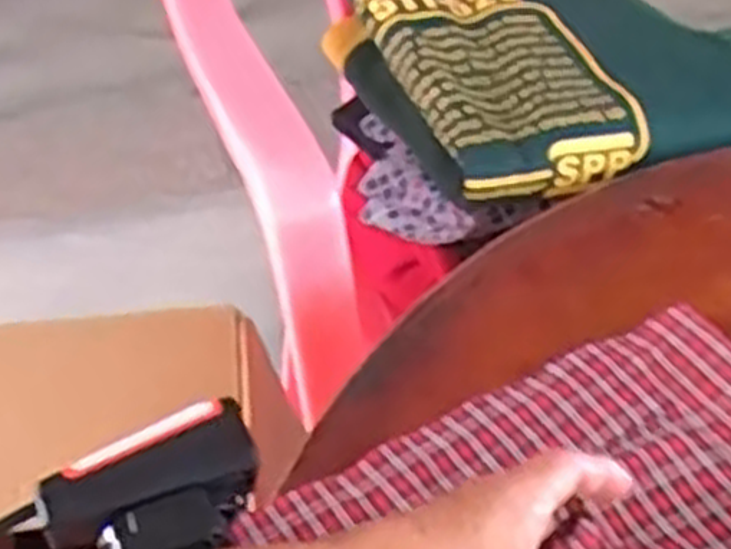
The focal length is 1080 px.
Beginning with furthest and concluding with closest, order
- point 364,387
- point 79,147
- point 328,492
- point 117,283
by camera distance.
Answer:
point 79,147, point 117,283, point 364,387, point 328,492

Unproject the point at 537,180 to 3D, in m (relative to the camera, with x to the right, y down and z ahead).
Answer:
(0.103, -0.056, 0.642)

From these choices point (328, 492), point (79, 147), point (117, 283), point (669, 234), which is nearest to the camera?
point (328, 492)

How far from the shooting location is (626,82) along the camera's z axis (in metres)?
0.701

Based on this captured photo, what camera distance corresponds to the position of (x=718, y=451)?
1.598 ft

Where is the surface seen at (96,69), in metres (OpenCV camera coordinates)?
(-0.397, -0.302, 1.589)

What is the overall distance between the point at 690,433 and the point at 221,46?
1.223 ft

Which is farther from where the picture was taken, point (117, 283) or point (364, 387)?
point (117, 283)

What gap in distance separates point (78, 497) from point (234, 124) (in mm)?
361

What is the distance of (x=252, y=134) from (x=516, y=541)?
0.359m

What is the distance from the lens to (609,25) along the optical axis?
2.425ft

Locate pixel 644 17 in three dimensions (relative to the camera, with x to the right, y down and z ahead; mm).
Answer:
(195, -179, 747)

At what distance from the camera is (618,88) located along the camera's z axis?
68.1 cm

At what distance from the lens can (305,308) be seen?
60.6 centimetres

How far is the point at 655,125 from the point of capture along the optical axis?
26.66 inches

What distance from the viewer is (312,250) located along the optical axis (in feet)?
1.972

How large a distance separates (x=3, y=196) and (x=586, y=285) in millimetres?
1205

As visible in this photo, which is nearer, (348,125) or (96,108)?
(348,125)

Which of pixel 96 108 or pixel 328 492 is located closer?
pixel 328 492

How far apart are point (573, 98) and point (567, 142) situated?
44 millimetres

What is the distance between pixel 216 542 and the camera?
0.345 m

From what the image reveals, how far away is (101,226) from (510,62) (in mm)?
774

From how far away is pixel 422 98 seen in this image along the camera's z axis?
0.684 m
